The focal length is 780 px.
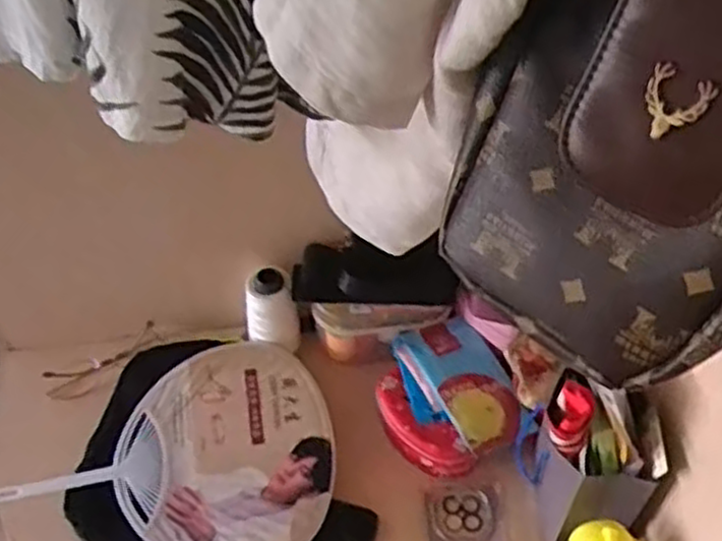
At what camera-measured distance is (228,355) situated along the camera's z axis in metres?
0.794

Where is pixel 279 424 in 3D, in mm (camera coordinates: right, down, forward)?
(-79, 148, 746)

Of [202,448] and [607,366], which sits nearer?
[607,366]

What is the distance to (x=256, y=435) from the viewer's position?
73.9 cm

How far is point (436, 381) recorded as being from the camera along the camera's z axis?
29.24 inches

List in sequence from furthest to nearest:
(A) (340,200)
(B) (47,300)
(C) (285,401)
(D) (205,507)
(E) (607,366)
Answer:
(B) (47,300) > (C) (285,401) > (D) (205,507) > (A) (340,200) > (E) (607,366)

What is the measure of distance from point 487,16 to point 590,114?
5.5 cm

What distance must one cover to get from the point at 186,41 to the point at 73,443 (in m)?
0.525

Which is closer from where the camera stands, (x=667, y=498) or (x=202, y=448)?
(x=667, y=498)

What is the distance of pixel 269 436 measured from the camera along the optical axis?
2.427 ft

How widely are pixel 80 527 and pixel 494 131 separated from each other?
1.881ft

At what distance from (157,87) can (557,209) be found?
217mm

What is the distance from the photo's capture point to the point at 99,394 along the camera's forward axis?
0.802 metres

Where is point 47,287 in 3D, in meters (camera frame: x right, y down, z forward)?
(-0.411, 0.022, 1.021)

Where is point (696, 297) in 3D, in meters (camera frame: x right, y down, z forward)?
(0.122, 0.010, 0.283)

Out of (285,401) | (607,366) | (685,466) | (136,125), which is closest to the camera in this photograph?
(607,366)

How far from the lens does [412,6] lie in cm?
30.5

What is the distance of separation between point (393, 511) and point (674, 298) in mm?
493

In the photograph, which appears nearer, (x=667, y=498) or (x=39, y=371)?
(x=667, y=498)

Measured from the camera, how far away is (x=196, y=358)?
2.591 ft

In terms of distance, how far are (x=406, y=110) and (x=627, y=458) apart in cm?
37.4

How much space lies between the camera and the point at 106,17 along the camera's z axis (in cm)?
37.8

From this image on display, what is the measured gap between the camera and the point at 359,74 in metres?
0.333
